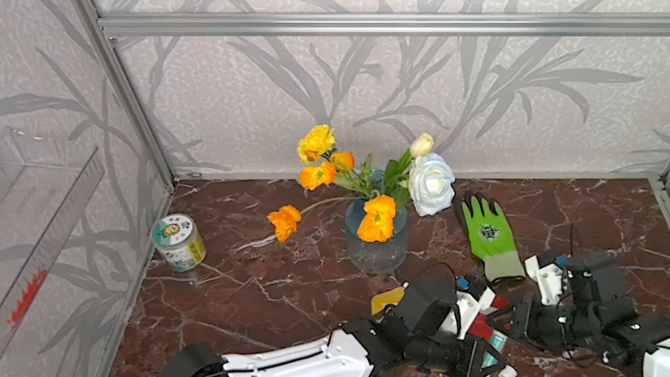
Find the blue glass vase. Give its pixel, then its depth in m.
(367, 257), 1.083 m
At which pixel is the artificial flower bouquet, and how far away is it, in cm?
(422, 176), 74.5 cm
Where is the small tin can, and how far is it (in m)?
(178, 237), 1.019 m
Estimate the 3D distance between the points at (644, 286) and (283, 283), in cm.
71.9
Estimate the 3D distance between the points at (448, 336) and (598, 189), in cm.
66.8
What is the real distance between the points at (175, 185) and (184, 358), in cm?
86.5
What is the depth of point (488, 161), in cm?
124.5
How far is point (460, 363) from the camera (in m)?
0.73
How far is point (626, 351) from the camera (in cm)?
60.7
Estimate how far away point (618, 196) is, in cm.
120.4
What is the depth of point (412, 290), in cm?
65.7
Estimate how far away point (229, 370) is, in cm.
48.6
